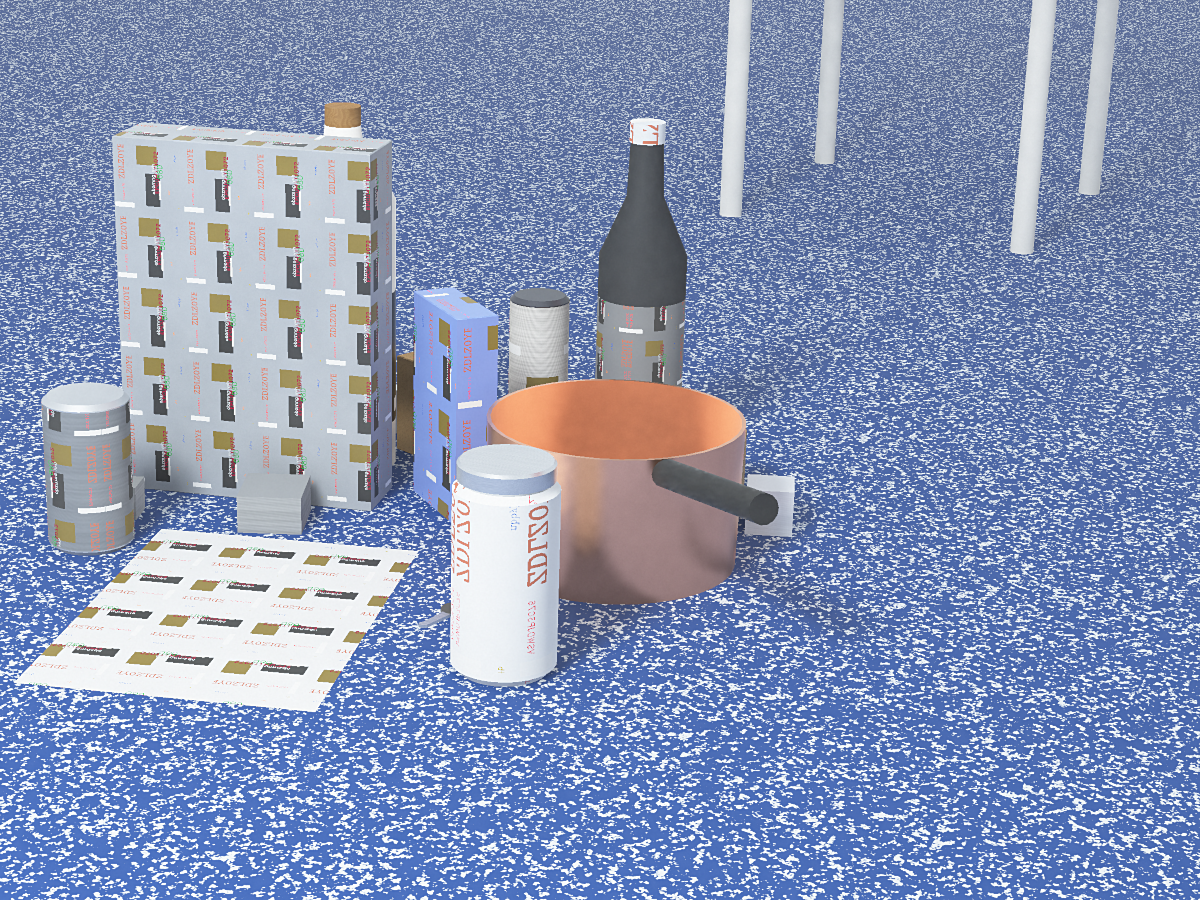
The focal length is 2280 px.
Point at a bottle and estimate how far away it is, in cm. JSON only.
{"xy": [642, 274], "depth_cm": 192.0}
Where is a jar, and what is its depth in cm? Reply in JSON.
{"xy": [505, 564], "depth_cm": 152.5}
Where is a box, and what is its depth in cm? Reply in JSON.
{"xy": [256, 308], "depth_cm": 183.5}
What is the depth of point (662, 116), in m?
3.552
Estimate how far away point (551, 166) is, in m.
3.175
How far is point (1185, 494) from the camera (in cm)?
197.1
